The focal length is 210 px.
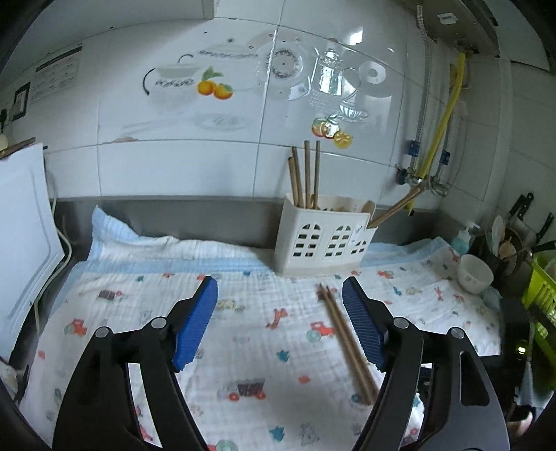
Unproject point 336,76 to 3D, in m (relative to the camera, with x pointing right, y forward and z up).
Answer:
(0.115, 0.349, 0.300)

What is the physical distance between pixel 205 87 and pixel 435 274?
26.38 inches

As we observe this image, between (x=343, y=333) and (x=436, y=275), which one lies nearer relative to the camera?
(x=343, y=333)

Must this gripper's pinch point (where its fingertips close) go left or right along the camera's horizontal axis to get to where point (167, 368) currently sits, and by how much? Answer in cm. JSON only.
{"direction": "left", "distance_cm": 3.5}

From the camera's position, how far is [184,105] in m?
0.307

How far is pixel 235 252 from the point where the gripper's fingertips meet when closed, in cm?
28.9

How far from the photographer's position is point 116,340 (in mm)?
57

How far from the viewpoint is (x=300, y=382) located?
0.207 m

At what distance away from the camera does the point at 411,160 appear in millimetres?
455

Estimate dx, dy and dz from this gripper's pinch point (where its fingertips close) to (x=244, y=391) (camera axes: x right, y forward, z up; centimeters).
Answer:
(-4.0, 5.5, -15.4)

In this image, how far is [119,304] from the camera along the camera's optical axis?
246 mm

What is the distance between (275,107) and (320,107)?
0.092 meters

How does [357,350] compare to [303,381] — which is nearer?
[303,381]

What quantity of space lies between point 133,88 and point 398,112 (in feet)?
1.900

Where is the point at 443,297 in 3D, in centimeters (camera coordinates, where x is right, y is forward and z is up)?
(37.7, 36.7, -16.9)

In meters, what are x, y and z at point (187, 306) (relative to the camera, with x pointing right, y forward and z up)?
(-0.041, 0.084, -0.037)

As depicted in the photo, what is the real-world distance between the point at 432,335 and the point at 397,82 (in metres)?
0.550

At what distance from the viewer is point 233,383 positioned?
0.193m

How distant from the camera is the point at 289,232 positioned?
1.142ft

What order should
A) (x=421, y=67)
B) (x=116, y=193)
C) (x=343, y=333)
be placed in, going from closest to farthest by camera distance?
(x=343, y=333) < (x=116, y=193) < (x=421, y=67)

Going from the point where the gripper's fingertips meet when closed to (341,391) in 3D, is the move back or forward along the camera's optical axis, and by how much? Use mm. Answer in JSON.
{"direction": "forward", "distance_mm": 64}

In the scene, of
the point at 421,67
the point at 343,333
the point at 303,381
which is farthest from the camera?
the point at 421,67

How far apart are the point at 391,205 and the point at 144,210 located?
60.0 cm

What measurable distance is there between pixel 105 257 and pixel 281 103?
1.515 feet

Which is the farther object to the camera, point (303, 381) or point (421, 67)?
point (421, 67)

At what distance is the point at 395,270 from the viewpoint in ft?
1.493

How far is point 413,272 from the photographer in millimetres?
449
